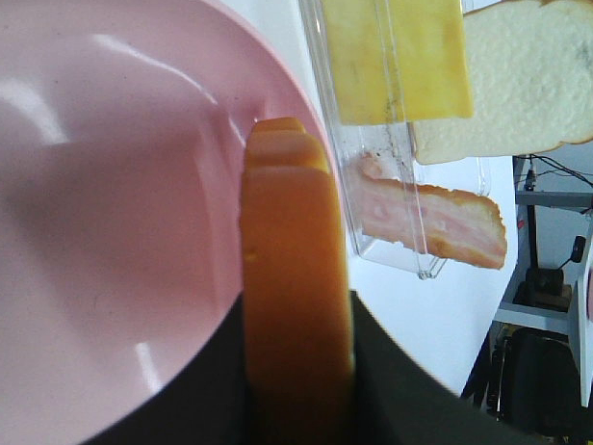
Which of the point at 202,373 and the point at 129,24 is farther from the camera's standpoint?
the point at 129,24

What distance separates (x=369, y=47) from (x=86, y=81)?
14.2 cm

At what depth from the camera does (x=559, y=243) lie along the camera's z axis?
11.204ft

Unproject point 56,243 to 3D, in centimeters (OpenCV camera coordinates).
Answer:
(-7.6, 0.6, 15.2)

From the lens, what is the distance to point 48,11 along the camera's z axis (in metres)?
0.13

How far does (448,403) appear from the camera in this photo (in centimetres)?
7.2

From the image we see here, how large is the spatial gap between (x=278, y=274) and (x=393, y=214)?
0.680 feet

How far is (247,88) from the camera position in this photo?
7.61 inches

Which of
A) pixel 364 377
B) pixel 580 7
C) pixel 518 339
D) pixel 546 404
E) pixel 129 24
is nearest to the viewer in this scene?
pixel 364 377

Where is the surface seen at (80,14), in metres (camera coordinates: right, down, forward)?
(-0.064, -0.062, 0.139)

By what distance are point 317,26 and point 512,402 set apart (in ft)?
7.37

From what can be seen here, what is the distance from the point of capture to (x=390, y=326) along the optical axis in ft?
1.21

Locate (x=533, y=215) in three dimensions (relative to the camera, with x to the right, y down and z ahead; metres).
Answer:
(1.712, -0.055, 3.463)

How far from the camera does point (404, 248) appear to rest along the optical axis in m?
0.28

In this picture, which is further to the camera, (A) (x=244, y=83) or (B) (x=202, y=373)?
(A) (x=244, y=83)

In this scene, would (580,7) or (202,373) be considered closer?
(202,373)

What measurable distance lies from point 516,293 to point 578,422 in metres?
1.59

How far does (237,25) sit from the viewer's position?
0.556 feet

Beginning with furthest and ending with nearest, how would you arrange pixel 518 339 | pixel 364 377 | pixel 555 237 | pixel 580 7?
pixel 555 237 > pixel 518 339 > pixel 580 7 > pixel 364 377

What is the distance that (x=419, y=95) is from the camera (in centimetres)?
23.3

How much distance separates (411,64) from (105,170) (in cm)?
15.0

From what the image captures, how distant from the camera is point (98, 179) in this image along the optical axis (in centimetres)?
16.1

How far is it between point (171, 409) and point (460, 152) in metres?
0.32
